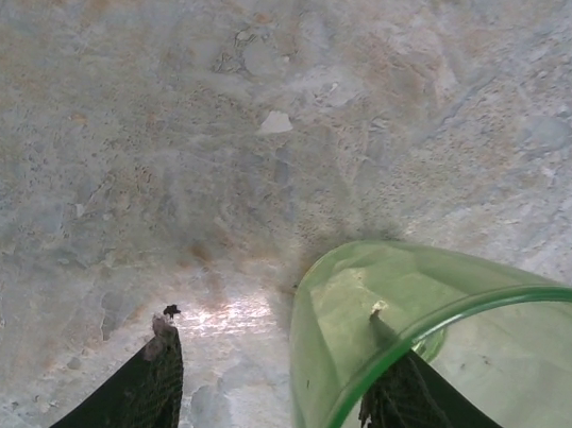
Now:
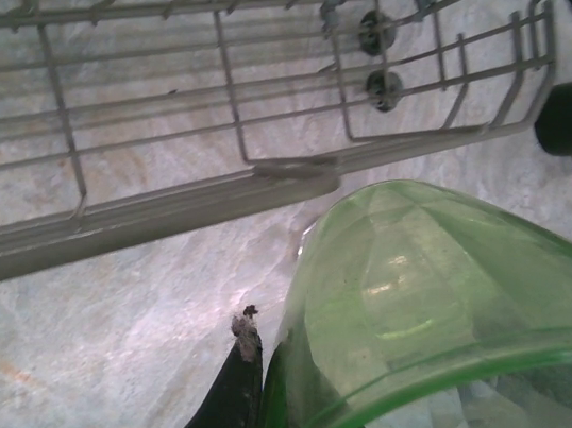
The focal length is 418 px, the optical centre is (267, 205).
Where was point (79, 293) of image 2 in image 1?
[454, 182]
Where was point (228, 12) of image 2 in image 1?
out of view
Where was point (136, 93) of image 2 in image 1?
out of view
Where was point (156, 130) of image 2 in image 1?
out of view
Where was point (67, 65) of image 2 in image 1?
out of view
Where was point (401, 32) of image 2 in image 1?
out of view
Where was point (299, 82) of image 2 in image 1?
out of view
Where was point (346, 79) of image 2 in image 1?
out of view
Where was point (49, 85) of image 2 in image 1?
out of view
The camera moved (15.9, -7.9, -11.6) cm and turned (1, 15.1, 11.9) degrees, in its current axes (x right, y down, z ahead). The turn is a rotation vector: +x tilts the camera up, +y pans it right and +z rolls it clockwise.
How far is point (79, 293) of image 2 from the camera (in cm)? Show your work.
In image 1: (454, 182)
Lens distortion: small
Without the rotation = (454, 182) rotated by (-1, -15.1, -11.9) degrees = (327, 166)
Shift in x = 327 - 79 = 248 px
Pixels from centre = 327 - 267 = 60 px
Depth = (focal length · move right - pixels from centre · move ahead) / shift = (418 · 15.9 - 60 · (-11.6)) / 248 = (6646.2 - (-696)) / 248 = 7342.2 / 248 = 29.6 cm
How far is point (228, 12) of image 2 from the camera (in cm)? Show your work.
In image 1: out of view, so can't triangulate
Depth ≈ 30.7 cm
